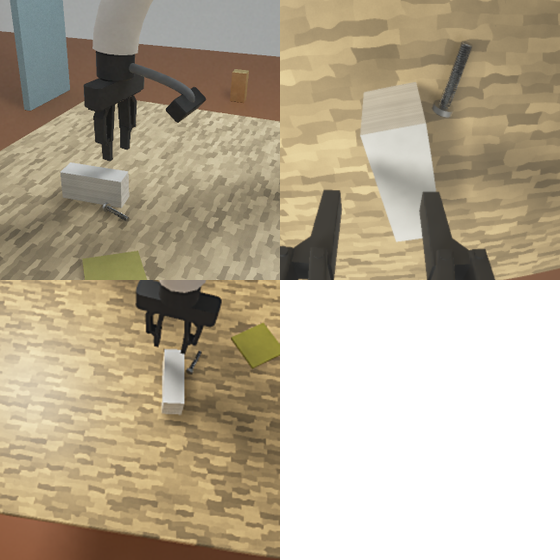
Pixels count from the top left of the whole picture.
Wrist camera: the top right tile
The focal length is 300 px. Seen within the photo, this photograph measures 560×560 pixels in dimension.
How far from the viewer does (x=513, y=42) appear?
7.62 inches

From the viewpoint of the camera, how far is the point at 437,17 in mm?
178

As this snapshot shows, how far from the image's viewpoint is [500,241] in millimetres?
346

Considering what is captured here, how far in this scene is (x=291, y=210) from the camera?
273 millimetres

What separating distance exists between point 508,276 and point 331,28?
419mm

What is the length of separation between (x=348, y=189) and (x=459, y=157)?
0.103m

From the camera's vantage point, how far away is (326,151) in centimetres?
23.3

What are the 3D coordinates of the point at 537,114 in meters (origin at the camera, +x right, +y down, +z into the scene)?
(0.097, -0.021, 0.233)

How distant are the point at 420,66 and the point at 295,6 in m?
0.091

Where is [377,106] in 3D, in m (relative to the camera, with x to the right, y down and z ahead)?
(-0.026, -0.021, 0.186)

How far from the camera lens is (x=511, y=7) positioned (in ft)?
0.586

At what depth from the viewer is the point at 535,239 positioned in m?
0.354

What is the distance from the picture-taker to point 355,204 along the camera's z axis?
0.276 m

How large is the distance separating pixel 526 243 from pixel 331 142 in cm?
28.2
